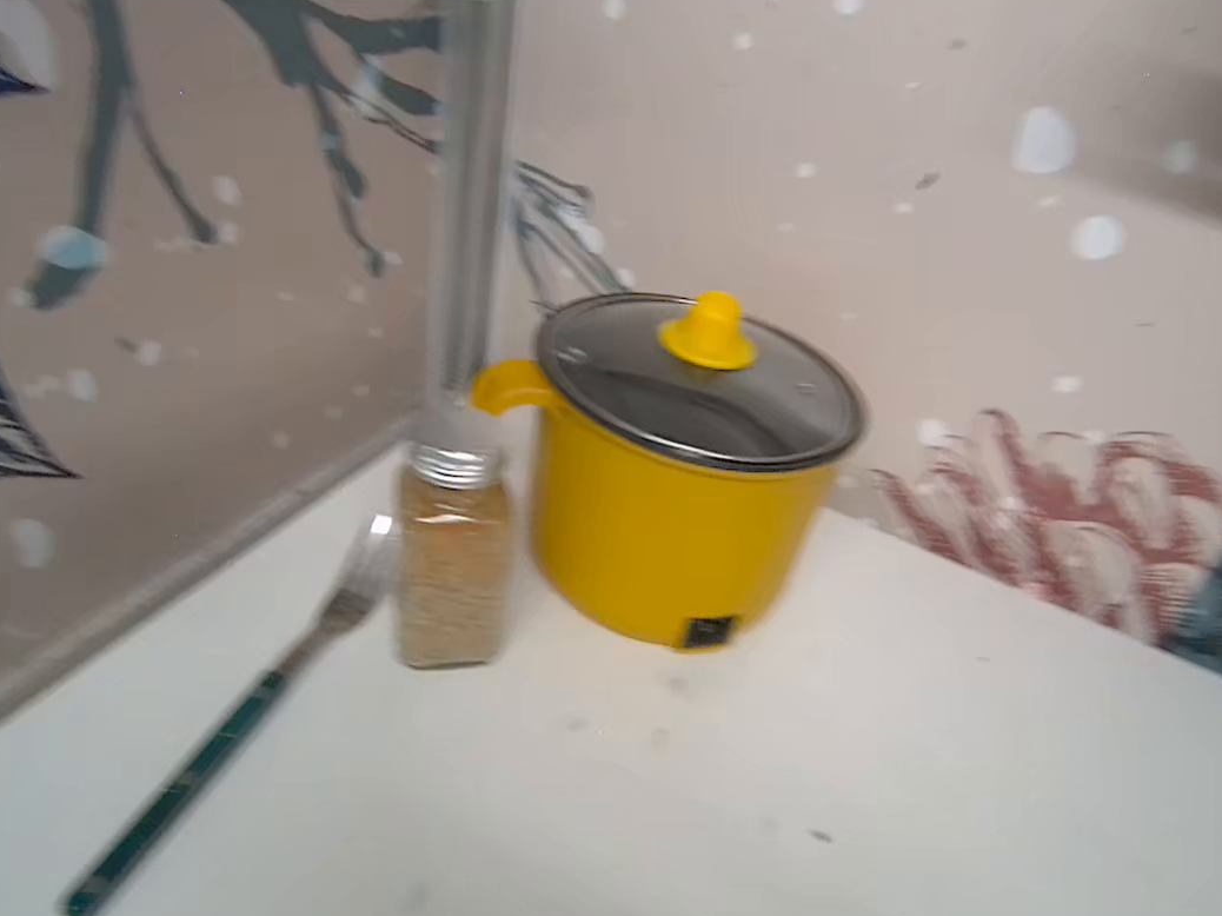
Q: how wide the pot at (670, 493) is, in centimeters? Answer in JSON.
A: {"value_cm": 17.1}
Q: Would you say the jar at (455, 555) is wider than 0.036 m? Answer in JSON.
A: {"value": true}
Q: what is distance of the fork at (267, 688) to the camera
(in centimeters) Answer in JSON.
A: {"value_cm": 35.8}
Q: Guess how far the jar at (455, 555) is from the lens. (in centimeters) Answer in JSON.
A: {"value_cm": 34.6}
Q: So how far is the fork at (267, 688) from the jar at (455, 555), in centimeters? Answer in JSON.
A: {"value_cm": 10.4}
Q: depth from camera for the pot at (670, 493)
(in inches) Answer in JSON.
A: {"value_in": 14.3}
